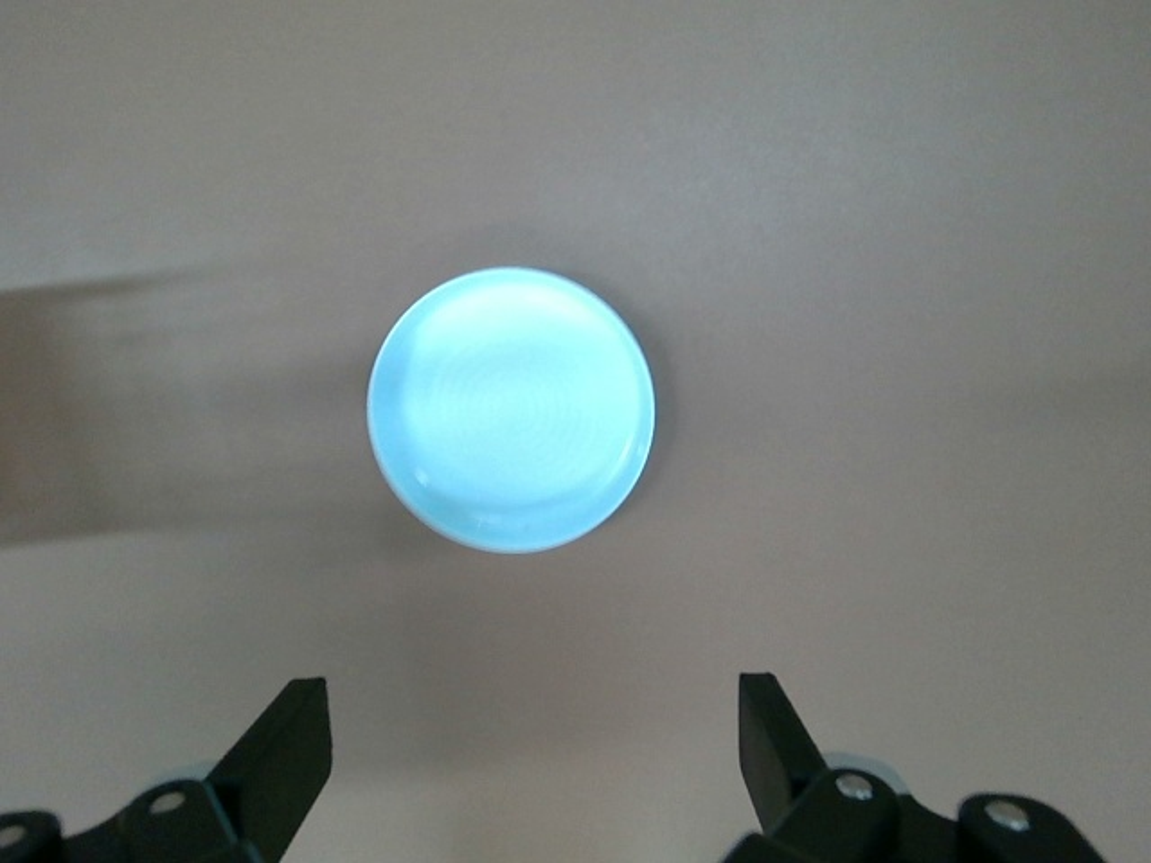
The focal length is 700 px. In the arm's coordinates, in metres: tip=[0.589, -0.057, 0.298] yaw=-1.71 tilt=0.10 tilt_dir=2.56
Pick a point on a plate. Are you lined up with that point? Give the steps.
Plate: at (513, 396)
Spot straight below the gripper: (578, 429)
Gap right in the image ≈ -0.043 m
Gap up in the image ≈ 0.022 m
Image right, in the arm's axes = (cos(yaw), sin(yaw)) = (cos(-1.71), sin(-1.71)) = (-0.139, -0.990)
Image up, in the arm's axes = (-sin(yaw), cos(yaw)) = (0.990, -0.139)
Move = gap right × image right + gap up × image up = -0.043 × (-0.139, -0.990) + 0.022 × (0.990, -0.139) = (0.028, 0.040) m
New position = tip + move = (0.589, -0.057) + (0.028, 0.040) = (0.617, -0.017) m
Length of the move = √(0.028² + 0.040²) = 0.049 m
Lined up (within 0.02 m)? 0.049 ≥ 0.02, so no
